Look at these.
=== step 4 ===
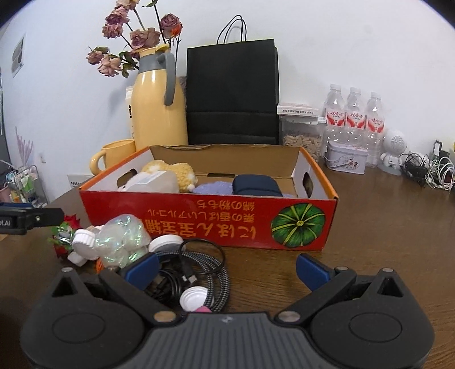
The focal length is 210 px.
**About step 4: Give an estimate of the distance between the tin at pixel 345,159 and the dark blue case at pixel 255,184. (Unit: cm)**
approx 31 centimeters

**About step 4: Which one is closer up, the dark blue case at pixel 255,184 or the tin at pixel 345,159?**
The dark blue case is nearer.

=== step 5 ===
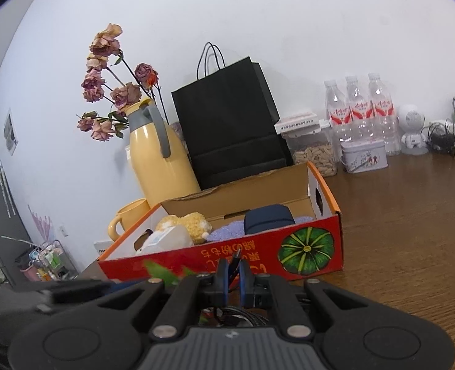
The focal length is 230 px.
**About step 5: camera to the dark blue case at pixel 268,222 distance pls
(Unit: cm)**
Maybe 29 centimeters.

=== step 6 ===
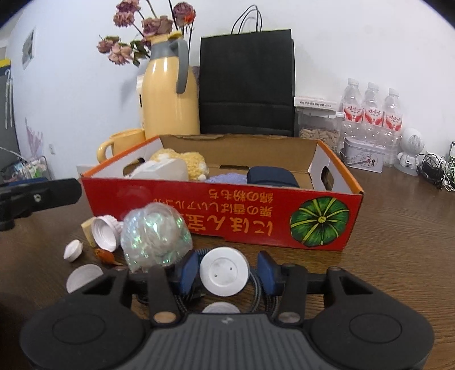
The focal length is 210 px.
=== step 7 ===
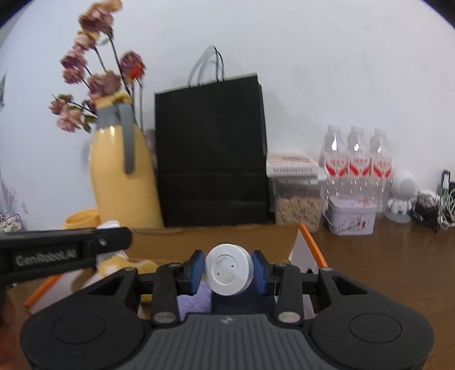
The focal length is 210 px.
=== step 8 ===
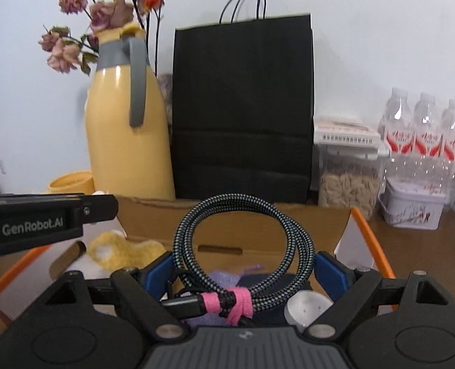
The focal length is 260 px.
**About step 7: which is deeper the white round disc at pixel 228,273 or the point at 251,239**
The point at 251,239 is the more distant one.

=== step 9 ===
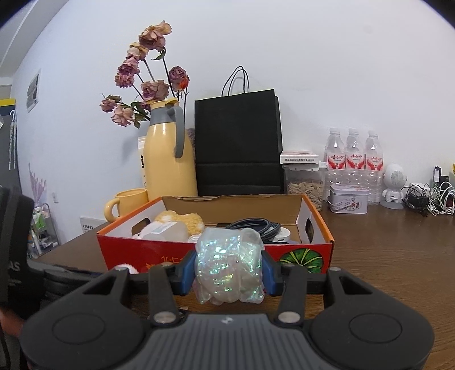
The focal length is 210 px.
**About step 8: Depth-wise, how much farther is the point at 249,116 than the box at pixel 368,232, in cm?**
The gap is 20 centimeters.

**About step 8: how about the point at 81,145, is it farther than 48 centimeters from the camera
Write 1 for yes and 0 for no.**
1

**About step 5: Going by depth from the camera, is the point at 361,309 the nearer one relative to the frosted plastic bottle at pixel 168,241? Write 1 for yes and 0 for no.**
1

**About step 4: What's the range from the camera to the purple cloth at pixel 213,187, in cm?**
It's about 34 centimeters away.

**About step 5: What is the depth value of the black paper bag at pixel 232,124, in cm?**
Its depth is about 56 centimeters.

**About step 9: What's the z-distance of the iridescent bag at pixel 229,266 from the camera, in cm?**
Close to 12 centimeters.

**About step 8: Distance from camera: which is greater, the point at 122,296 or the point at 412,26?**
The farther one is the point at 412,26.

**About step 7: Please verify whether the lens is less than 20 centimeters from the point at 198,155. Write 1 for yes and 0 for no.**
0

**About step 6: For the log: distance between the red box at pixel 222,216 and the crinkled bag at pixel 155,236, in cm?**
7 centimeters or so.

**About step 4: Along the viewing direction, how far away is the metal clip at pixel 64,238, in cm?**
Somewhere near 21 centimeters.

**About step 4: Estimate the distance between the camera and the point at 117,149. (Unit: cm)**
46 centimeters, roughly.

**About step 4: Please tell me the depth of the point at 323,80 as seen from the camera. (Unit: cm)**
Close to 49 centimeters.

